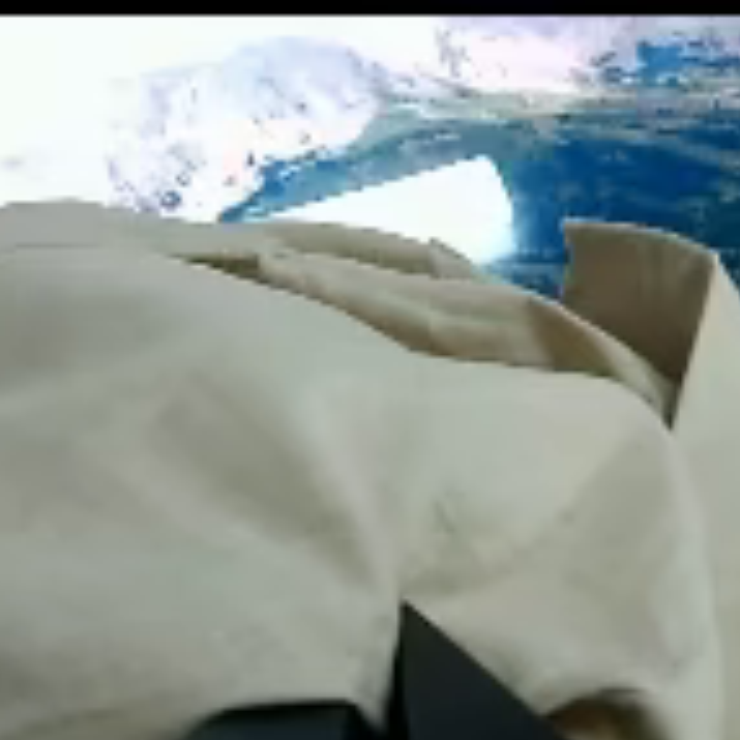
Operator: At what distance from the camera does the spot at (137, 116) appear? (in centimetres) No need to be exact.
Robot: 59
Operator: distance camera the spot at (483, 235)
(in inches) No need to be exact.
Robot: 24
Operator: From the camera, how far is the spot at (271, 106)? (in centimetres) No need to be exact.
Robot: 61
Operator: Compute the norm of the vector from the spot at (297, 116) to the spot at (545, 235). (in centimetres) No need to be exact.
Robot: 14
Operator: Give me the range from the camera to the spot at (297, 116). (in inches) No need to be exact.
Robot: 24
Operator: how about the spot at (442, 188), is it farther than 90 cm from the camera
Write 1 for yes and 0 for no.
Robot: 0
